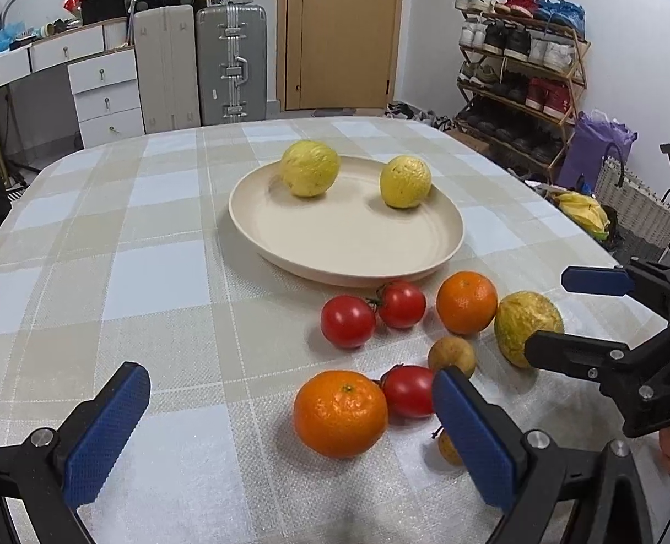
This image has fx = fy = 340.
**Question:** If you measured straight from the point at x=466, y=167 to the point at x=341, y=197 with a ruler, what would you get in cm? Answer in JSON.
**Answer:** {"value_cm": 24.8}

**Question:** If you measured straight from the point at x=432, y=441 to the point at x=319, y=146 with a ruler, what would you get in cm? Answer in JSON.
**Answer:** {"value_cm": 26.5}

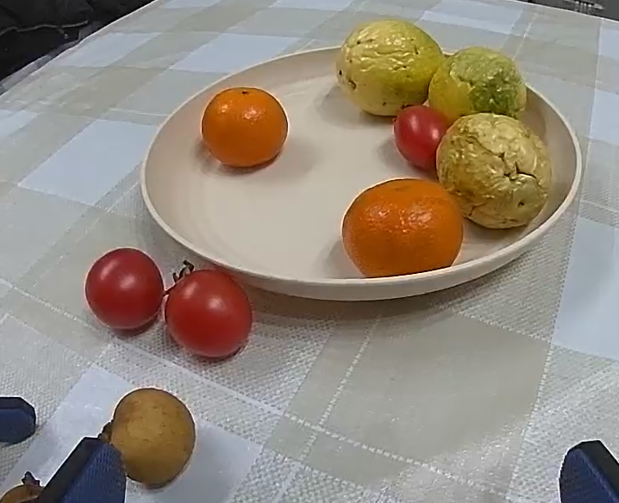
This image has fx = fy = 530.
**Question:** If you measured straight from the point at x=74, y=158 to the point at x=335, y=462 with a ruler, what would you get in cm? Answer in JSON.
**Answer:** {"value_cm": 24.8}

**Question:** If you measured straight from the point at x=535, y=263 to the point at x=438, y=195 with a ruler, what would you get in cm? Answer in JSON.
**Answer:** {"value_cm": 5.6}

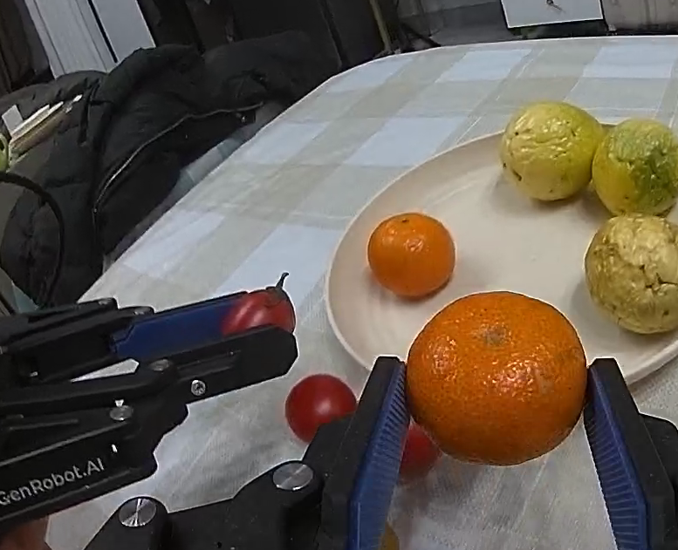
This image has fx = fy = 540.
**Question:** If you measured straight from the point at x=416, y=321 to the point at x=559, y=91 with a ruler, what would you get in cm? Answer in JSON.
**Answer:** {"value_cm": 25.0}

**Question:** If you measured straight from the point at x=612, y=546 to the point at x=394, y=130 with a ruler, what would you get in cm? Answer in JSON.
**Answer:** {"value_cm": 36.5}

